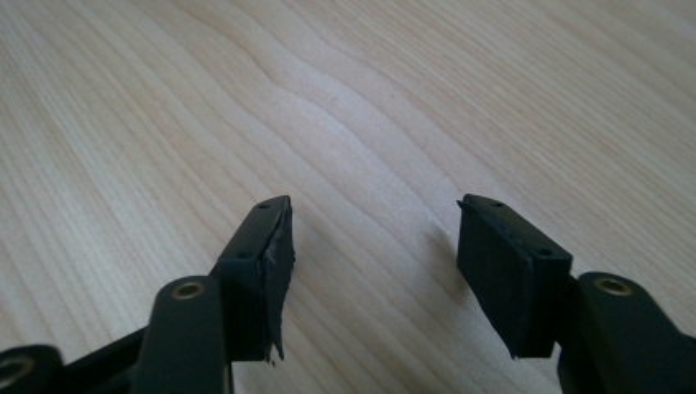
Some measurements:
Query: Determine whether the point at (x=471, y=202) is positioned at a distance of less than 0.2m from the camera. (yes/no)
Result: Yes
Query: Which one is more in the foreground, the point at (x=358, y=357) or the point at (x=265, y=158)?
Result: The point at (x=358, y=357)
Query: From where the camera is, is the point at (x=381, y=135) the more distant one compared to the point at (x=117, y=297)? (yes/no)
Result: Yes
Query: how far is the point at (x=381, y=135) from the point at (x=117, y=297) in real life
(Unit: m)
Result: 0.096m
Query: So how far away from us is the point at (x=187, y=238) in this picture in m?
Result: 0.109m
